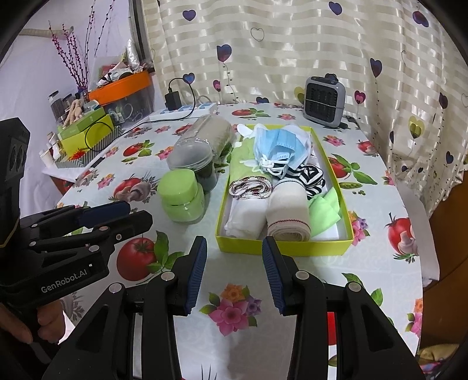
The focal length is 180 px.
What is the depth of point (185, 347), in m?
0.127
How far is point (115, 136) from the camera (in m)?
0.559
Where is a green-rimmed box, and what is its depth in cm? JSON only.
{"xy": [335, 247], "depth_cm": 16.6}
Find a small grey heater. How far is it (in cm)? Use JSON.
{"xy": [324, 99], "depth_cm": 37.9}
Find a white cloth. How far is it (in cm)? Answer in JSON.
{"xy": [288, 207], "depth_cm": 17.6}
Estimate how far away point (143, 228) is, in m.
0.139
